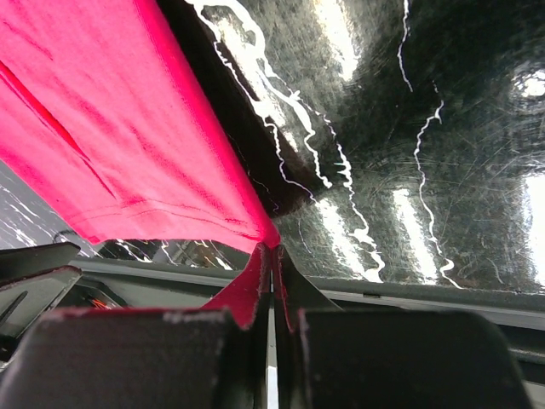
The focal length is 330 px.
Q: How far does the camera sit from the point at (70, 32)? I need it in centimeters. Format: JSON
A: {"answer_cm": 12.6}
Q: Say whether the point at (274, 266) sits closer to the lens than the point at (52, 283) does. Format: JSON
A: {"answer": true}
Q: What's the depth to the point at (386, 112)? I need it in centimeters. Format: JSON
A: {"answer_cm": 10.1}
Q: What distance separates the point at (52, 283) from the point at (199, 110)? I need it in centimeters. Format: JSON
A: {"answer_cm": 21.8}
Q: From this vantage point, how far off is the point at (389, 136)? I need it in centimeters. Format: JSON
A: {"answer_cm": 10.6}
